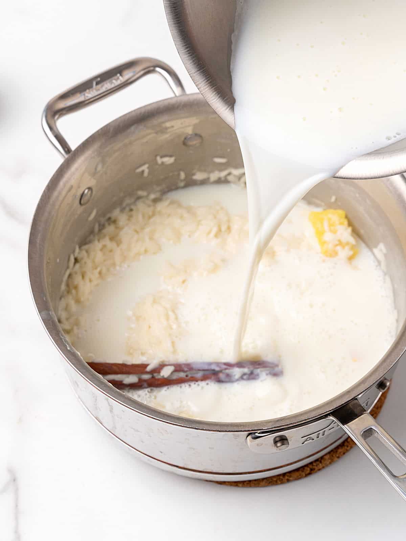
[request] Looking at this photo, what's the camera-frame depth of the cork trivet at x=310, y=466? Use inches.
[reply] Around 24.3 inches.
